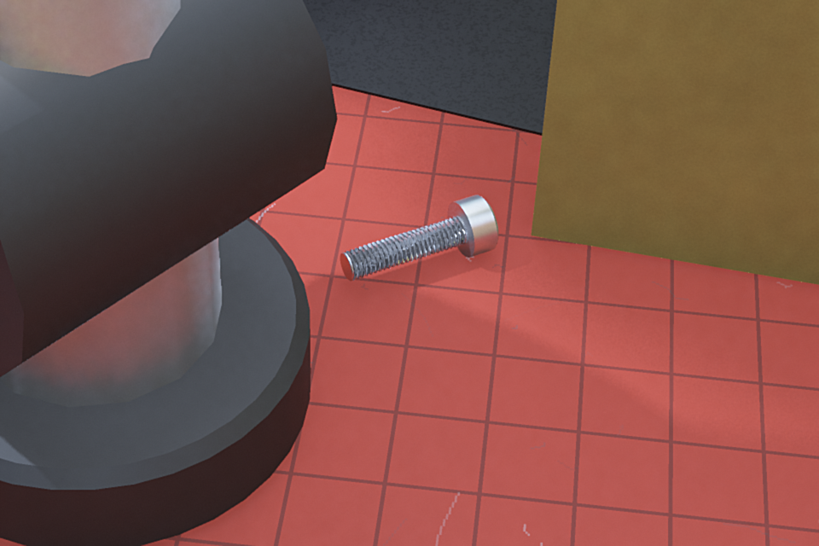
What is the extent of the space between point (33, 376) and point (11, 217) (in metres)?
0.089

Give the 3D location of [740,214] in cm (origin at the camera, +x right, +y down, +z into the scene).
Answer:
(10.5, -1.9, 55.3)

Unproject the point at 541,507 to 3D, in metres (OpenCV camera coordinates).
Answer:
(0.038, 0.067, 0.499)

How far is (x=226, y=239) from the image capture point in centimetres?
52.4

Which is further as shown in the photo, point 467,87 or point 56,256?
point 467,87

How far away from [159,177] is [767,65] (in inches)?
7.66

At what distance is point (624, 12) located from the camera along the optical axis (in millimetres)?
510

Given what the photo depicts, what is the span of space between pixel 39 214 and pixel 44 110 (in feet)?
0.079

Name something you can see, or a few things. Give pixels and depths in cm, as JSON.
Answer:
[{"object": "bolt", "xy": [458, 231], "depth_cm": 56.3}]

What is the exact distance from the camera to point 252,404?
478 millimetres

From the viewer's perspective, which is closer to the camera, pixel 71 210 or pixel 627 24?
pixel 71 210

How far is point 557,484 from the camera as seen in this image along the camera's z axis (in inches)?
19.90

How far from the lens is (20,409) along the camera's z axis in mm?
473

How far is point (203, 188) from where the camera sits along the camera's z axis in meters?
0.429

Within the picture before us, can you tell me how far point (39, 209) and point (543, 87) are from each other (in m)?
0.280

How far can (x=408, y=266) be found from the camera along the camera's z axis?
0.568 m

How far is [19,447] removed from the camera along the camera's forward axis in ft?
1.521

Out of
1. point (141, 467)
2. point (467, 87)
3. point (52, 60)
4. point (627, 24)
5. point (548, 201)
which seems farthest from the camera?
point (467, 87)
